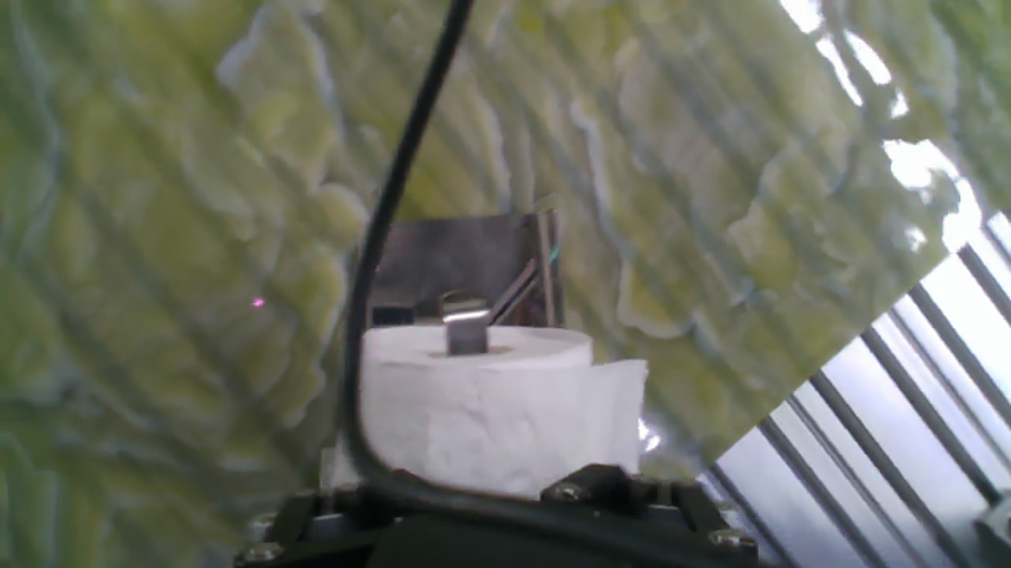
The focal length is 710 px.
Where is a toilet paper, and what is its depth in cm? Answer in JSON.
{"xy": [493, 420], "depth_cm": 25.4}
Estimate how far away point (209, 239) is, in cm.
35.4
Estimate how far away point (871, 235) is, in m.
0.410
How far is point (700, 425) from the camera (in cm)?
39.0
